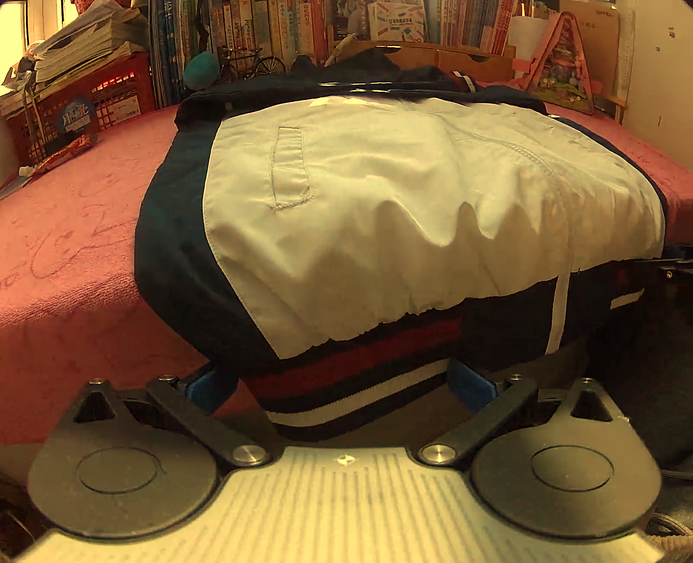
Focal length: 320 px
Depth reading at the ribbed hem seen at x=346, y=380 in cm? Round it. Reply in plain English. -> Judging by eye, the ribbed hem seen at x=346, y=380 is 13 centimetres from the camera.
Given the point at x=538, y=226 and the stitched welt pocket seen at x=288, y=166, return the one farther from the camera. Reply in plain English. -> Measured from the camera, the farther of the point at x=538, y=226 and the stitched welt pocket seen at x=288, y=166 is the stitched welt pocket seen at x=288, y=166.
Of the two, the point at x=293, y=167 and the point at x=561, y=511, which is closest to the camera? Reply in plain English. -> In this photo, of the point at x=293, y=167 and the point at x=561, y=511, the one closer to the camera is the point at x=561, y=511.
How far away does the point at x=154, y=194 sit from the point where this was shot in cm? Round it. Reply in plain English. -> In camera coordinates, the point at x=154, y=194 has a depth of 15 centimetres.
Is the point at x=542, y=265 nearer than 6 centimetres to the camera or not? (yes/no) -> no
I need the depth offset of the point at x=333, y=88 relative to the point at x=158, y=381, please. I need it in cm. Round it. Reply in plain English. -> The distance from the camera to the point at x=333, y=88 exceeds that to the point at x=158, y=381 by 22 centimetres.
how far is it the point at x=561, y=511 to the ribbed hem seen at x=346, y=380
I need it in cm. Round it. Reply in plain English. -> The ribbed hem seen at x=346, y=380 lies at a distance from the point at x=561, y=511 of about 10 centimetres.
